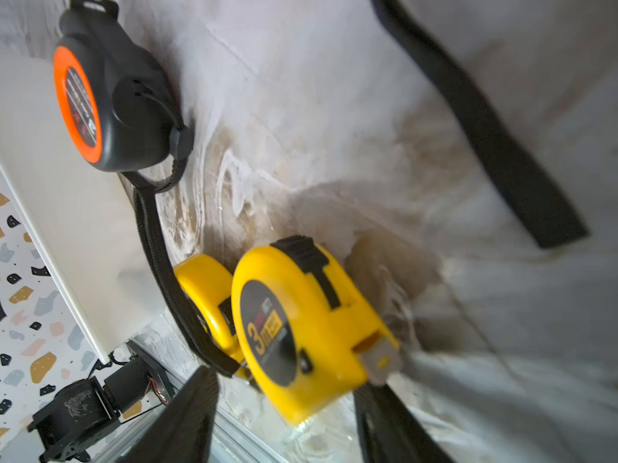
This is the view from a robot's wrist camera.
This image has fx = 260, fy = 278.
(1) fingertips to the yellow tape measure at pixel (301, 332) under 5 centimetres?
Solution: yes
